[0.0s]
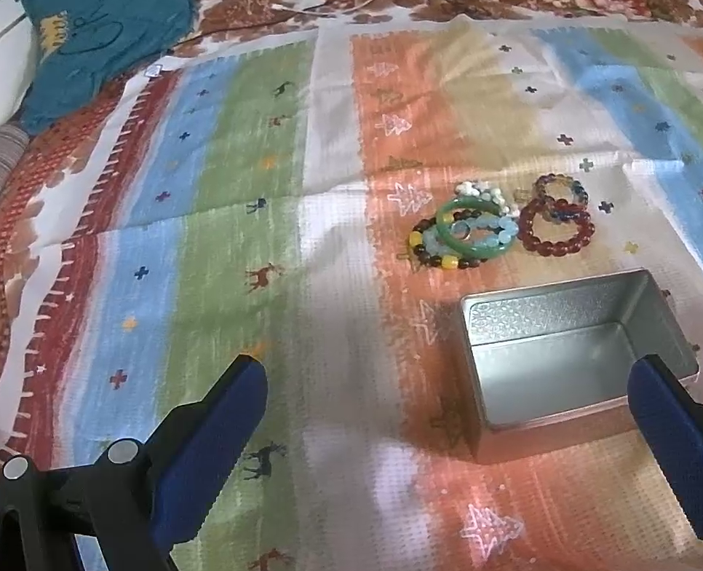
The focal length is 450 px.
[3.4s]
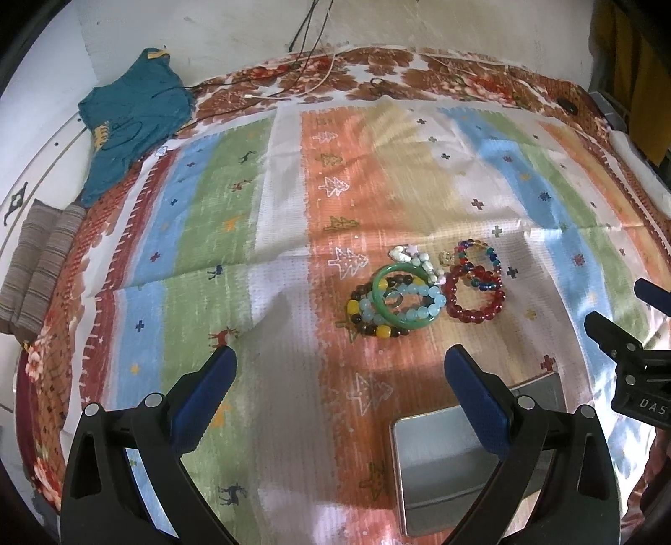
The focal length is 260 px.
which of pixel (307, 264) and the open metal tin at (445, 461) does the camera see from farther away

pixel (307, 264)

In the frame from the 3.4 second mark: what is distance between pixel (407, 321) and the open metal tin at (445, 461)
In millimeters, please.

137mm

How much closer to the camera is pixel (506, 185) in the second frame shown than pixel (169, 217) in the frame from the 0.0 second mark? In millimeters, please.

124mm

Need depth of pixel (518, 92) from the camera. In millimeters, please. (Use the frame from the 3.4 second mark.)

522mm

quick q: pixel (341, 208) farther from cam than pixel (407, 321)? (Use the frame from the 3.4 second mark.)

yes

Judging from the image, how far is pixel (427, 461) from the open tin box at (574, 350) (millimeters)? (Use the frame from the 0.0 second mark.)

138mm

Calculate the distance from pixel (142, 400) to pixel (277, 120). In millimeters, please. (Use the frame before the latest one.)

365mm

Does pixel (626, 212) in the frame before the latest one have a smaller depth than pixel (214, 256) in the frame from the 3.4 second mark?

no

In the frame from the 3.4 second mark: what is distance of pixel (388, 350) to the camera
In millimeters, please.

230mm

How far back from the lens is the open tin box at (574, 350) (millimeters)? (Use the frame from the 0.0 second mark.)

302mm

